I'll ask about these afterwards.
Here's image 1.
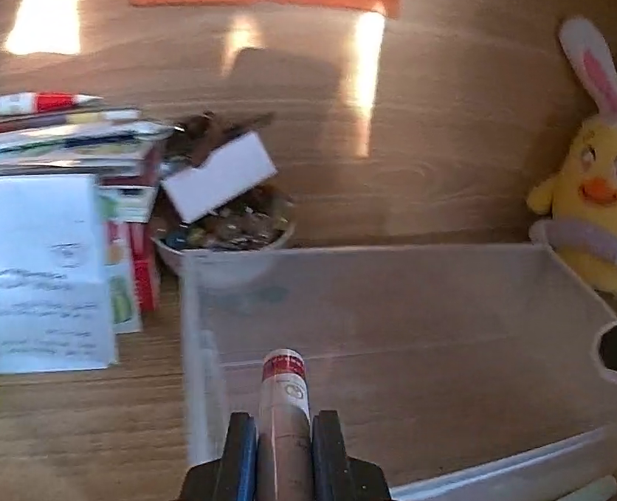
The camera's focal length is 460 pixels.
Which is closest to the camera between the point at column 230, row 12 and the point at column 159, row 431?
The point at column 159, row 431
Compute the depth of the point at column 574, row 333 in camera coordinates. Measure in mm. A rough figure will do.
273 mm
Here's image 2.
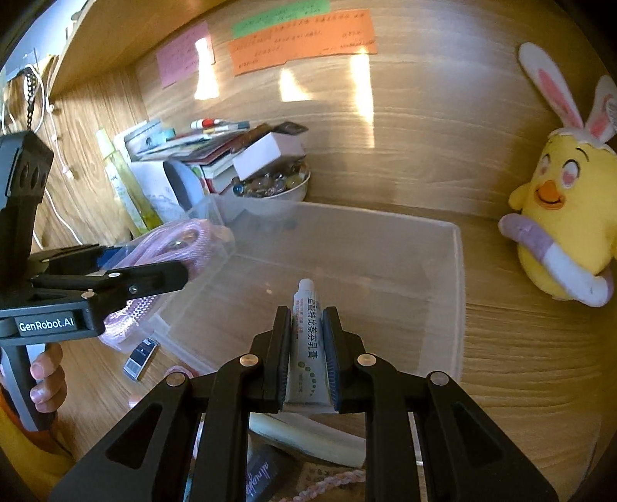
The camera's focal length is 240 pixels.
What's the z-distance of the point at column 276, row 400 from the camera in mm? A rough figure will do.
63 mm
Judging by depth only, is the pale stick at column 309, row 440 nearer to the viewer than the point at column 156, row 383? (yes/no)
Yes
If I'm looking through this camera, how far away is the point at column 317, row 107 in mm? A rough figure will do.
272 mm
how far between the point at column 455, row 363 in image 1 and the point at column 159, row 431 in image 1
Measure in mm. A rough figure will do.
200 mm
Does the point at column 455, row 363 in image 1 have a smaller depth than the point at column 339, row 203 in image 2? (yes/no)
Yes
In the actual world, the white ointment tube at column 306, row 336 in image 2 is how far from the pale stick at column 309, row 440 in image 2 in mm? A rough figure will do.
82 mm
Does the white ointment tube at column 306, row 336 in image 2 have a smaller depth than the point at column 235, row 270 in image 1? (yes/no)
Yes
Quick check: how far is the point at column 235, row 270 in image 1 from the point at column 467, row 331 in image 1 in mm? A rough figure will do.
182 mm
